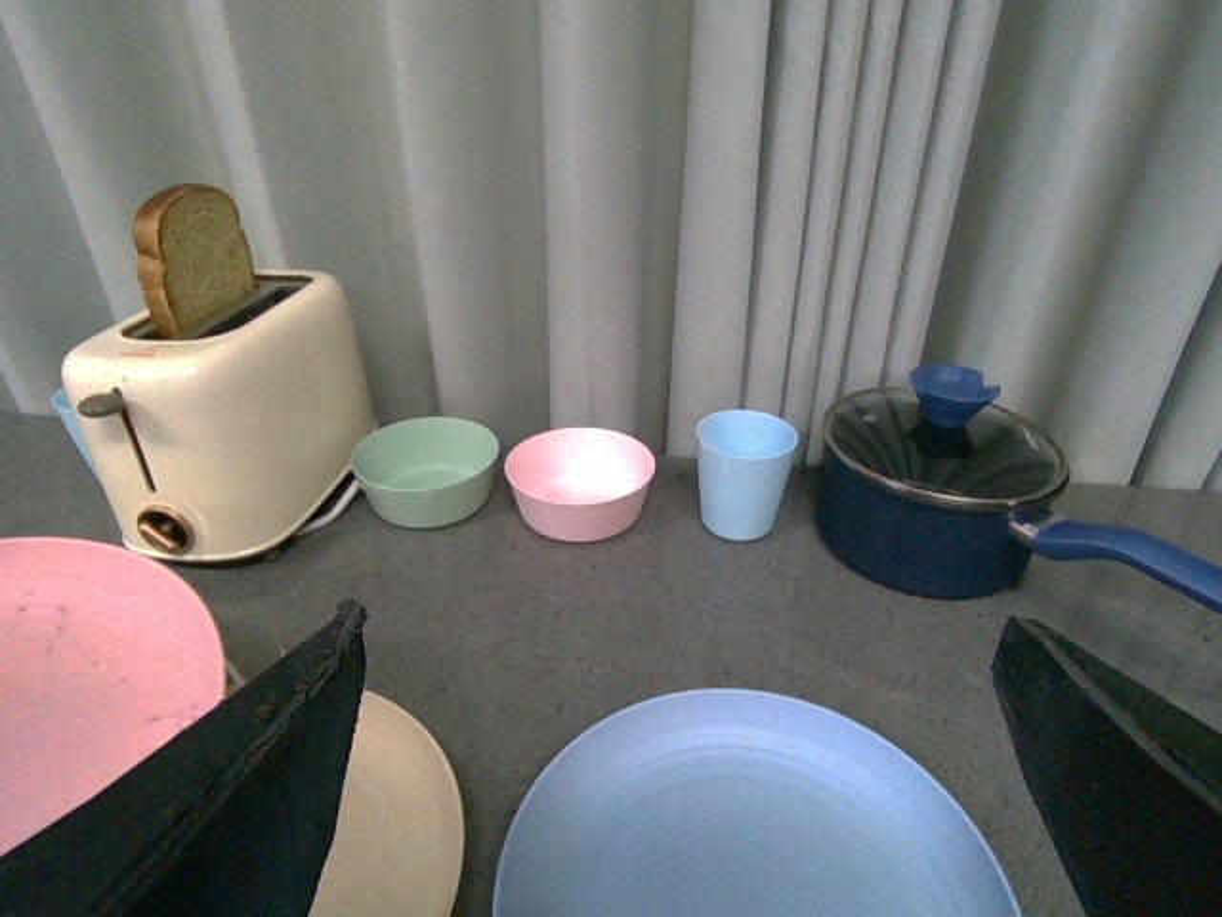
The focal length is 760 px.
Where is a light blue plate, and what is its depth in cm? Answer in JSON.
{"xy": [753, 812], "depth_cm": 38.3}
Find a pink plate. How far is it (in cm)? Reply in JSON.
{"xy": [88, 669], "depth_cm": 33.2}
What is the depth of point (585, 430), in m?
0.654
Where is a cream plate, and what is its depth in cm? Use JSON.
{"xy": [394, 820], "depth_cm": 36.6}
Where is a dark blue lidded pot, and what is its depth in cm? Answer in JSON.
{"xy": [942, 490], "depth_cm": 49.3}
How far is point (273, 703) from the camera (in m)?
0.078
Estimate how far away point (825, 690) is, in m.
0.460
